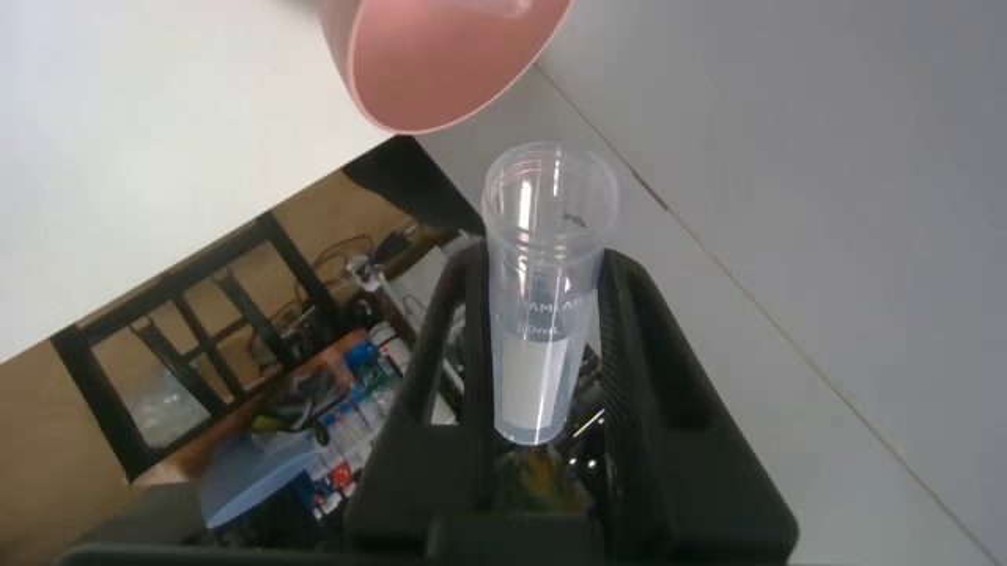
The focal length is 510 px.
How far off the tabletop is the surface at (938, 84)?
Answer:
Approximately 23.6 centimetres.
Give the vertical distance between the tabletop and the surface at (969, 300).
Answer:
Approximately 34.0 centimetres.
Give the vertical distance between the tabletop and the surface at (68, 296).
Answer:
Approximately 0.0 centimetres.
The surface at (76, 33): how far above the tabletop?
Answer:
Approximately 0.0 centimetres.
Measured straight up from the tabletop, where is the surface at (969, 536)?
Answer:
Approximately 51.4 centimetres.
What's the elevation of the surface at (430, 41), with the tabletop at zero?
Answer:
Approximately 2.8 centimetres.
